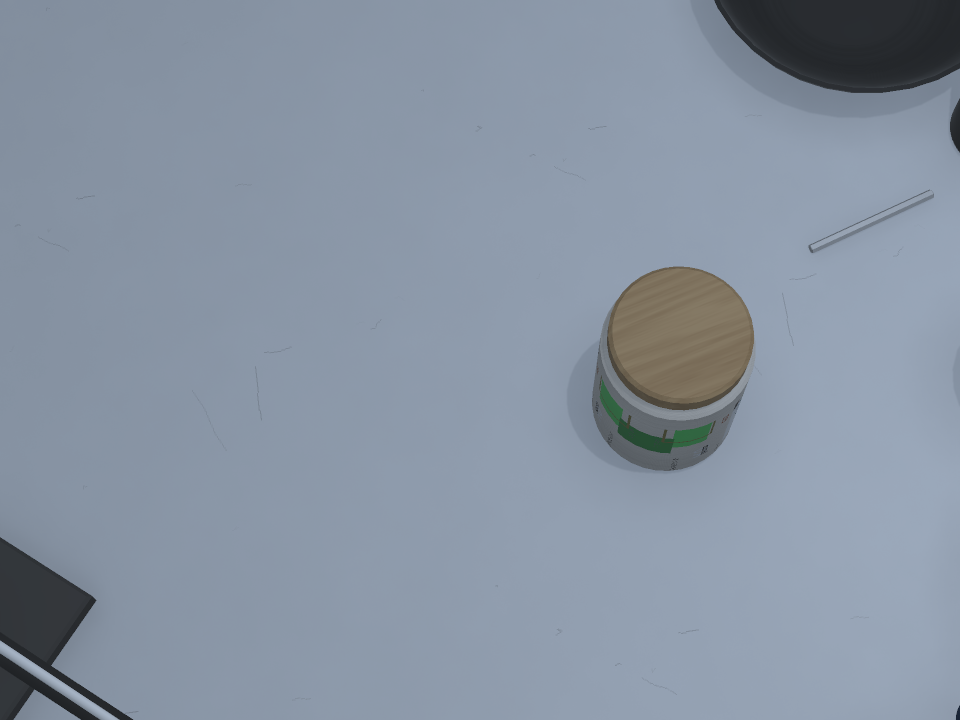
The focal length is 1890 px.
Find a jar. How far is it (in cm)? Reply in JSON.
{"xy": [672, 368], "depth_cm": 93.5}
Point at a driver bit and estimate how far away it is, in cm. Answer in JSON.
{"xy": [871, 221], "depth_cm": 108.2}
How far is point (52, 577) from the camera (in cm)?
101.0
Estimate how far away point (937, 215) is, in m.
1.088
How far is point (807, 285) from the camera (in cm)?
107.5
